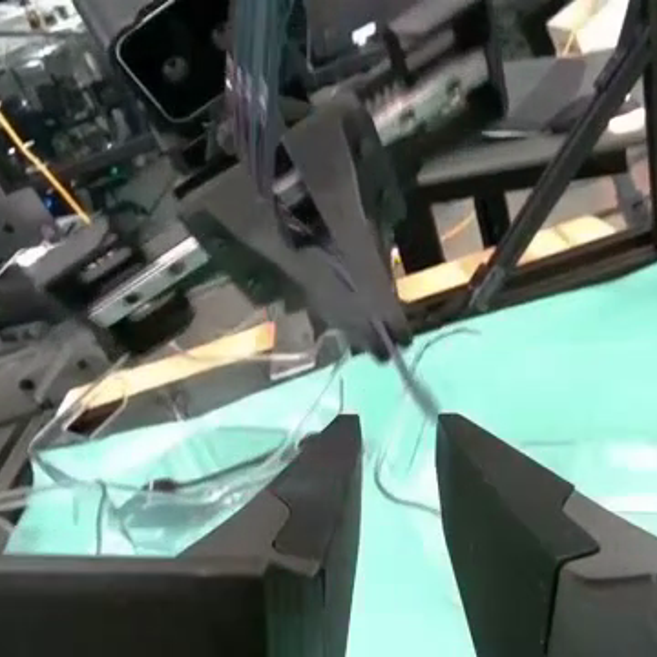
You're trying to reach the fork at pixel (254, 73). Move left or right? left
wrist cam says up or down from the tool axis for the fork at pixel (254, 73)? up
